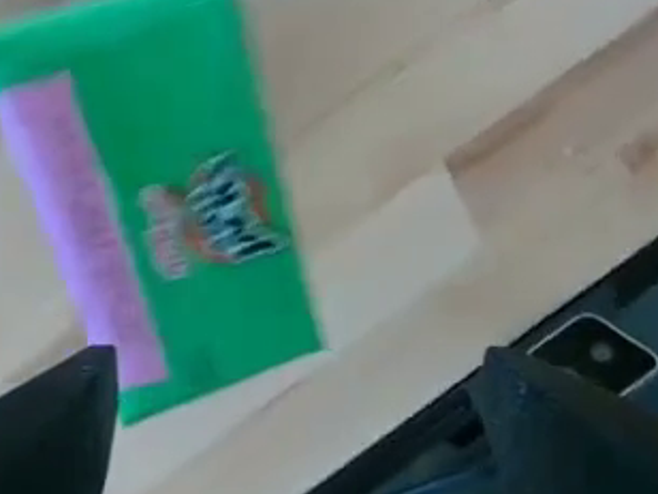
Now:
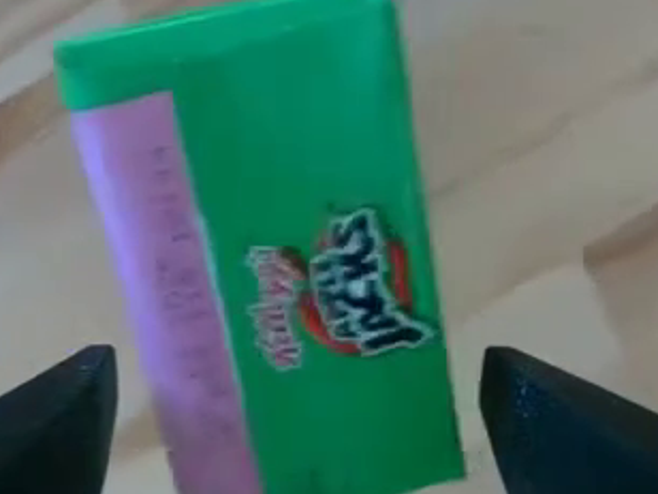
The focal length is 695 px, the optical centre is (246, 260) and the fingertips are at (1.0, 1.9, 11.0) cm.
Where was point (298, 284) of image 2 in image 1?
[179, 213]
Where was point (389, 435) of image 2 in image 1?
[254, 322]
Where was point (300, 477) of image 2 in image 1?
[194, 357]
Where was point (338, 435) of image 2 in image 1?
[216, 324]
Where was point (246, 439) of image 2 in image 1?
[151, 332]
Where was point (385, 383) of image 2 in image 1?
[253, 282]
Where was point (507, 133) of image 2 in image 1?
[371, 63]
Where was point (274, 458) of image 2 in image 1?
[174, 345]
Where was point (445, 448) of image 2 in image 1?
[306, 327]
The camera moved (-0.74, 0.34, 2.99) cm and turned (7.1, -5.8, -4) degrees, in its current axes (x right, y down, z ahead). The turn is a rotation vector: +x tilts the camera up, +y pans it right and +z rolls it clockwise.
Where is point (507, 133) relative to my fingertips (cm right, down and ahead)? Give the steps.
Same point in image 1: (371, 63)
Lens distortion: small
With the camera's turn undone = (371, 63) rotated by (-7.1, 5.8, 4) degrees = (452, 161)
Parallax in x = 452 − 507 = -55 px
Pixels from centre = 452 − 246 = 206 px
Depth = (focal length × move right − pixels from centre × move ahead) / parallax = (695 × (-0.74) − 206 × 2.99) / (-55) = (-514.3 − 615.94) / (-55) = -1130.24 / (-55) = 20.5 cm
Right of the camera = (x − centre x) × depth / focal length = (507 − 246) × 20.5 / 695 = 7.7 cm
Down from the camera = (y − centre y) × depth / focal length = (133 − 260) × 20.5 / 695 = -3.7 cm
From the fingertips = (right, down, depth) − fingertips = (7.7, -3.7, 20.5) − (1.0, 1.9, 11.0) = (6.7, -5.6, 9.5) cm
If I closed now, would that point be between the fingertips? no
